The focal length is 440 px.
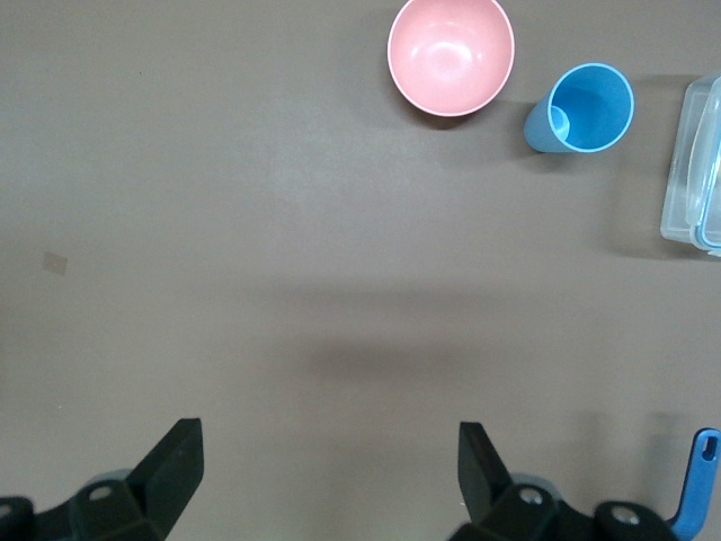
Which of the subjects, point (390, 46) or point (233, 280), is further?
point (233, 280)

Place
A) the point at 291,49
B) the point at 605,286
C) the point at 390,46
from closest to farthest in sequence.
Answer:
the point at 390,46 < the point at 291,49 < the point at 605,286

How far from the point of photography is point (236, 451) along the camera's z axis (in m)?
0.583

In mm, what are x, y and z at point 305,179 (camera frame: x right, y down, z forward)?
(-70, -113, 532)

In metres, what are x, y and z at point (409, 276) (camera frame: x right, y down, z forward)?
(0.058, 0.005, 0.546)

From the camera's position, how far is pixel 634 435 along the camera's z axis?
1.875 ft

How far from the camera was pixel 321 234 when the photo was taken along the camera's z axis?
0.541m

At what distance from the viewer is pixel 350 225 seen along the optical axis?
53.9cm

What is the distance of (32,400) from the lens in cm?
57.8

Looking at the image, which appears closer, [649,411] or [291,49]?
[291,49]

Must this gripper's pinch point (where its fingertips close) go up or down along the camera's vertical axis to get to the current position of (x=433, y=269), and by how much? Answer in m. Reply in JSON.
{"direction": "up", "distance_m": 0.063}

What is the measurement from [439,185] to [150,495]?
47.2 centimetres

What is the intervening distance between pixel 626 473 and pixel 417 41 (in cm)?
61.4

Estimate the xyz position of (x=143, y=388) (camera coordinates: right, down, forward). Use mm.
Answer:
(-291, 153, 573)

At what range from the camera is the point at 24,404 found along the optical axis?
578 mm

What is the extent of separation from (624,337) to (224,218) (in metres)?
0.528

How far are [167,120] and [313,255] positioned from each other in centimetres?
24.1

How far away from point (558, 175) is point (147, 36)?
1.706ft

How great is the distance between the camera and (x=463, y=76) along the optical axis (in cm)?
50.0

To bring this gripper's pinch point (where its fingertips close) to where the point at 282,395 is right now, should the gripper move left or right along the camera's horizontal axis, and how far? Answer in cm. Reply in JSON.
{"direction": "left", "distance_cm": 9.5}

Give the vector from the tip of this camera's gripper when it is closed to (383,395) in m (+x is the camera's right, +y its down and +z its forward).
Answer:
(0.037, 0.100, 0.404)

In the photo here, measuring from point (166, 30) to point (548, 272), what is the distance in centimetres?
54.6

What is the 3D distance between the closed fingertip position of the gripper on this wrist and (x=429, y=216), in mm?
404

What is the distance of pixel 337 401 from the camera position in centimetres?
57.0

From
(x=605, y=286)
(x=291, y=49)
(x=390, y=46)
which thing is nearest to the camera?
(x=390, y=46)

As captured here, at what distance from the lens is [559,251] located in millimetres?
540
